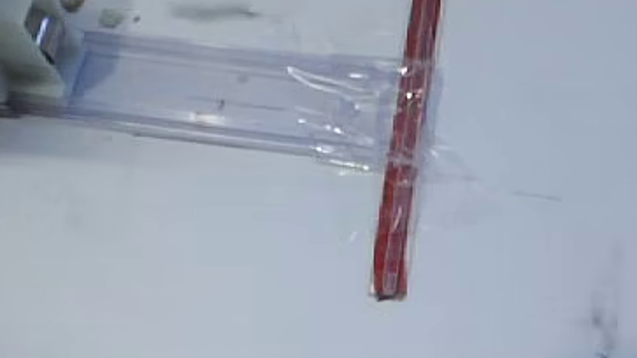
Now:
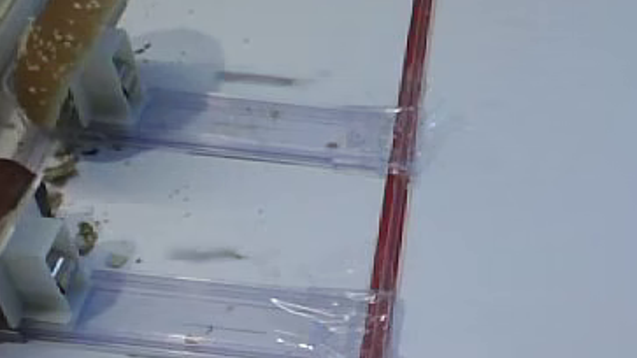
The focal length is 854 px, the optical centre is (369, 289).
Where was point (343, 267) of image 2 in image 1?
[372, 29]
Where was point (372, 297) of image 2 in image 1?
[406, 68]
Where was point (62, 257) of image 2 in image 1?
[46, 17]
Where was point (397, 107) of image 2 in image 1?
out of view
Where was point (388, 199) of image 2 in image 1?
out of view
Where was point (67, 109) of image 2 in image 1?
out of view
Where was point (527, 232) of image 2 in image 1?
out of view
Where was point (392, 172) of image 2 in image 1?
out of view
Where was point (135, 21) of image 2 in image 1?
out of view
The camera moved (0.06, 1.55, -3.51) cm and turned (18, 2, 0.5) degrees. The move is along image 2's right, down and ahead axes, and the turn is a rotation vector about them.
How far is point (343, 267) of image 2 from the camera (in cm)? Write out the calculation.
Same point in image 1: (372, 29)
Lens distortion: small
Without the rotation = (372, 29) rotated by (-18, -2, -0.5) degrees = (341, 305)
Disparity in y = 305 - 267 = 38 px
Pixels from centre = 305 - 289 = 16 px
Depth = (focal length * move down - pixels from centre * move ahead) / disparity = (854 * 1.55 - 16 * (-3.51)) / 38 = (1323.7 - (-56.16)) / 38 = 1379.86 / 38 = 36.3 cm
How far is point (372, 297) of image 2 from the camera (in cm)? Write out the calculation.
Same point in image 1: (406, 68)
Lens distortion: small
Without the rotation = (406, 68) rotated by (-18, -2, -0.5) degrees = (375, 341)
Disparity in y = 341 - 297 = 44 px
Pixels from centre = 341 - 289 = 52 px
Depth = (focal length * move down - pixels from centre * move ahead) / disparity = (854 * 1.55 - 52 * (-3.51)) / 44 = (1323.7 - (-182.52)) / 44 = 1506.22 / 44 = 34.2 cm
